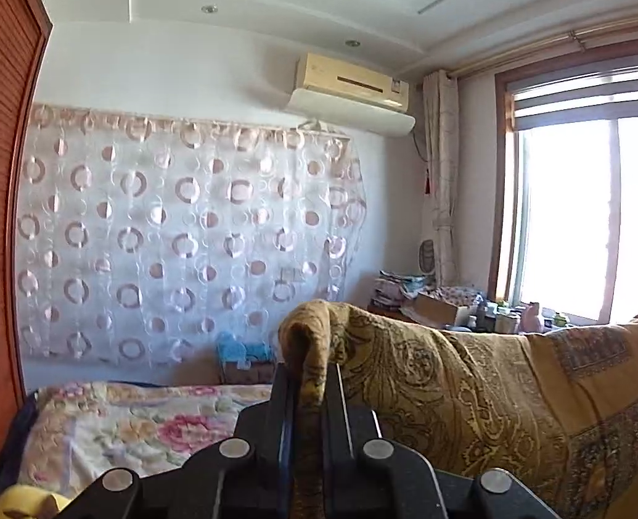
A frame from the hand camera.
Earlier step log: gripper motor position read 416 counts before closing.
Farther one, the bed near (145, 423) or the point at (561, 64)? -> The point at (561, 64)
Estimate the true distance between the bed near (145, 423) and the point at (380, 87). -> Around 2.27 m
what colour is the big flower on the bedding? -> The big flower on the bedding is pink.
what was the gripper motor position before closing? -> It read 416 counts before closing.
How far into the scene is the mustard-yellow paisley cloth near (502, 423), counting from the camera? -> Around 0.15 m
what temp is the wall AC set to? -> Can't tell from the photo.
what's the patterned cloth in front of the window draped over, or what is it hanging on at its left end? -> Its left end is held between the black gripper's jaws.
